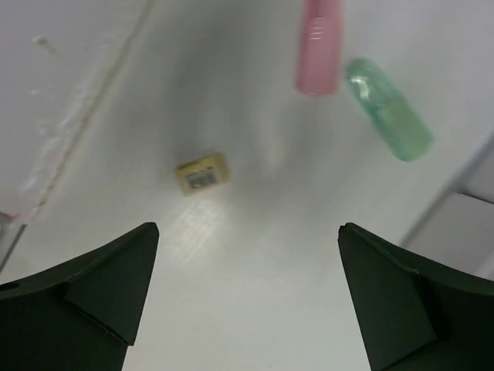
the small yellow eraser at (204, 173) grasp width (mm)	22
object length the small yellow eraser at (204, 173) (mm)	35
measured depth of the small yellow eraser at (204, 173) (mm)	220
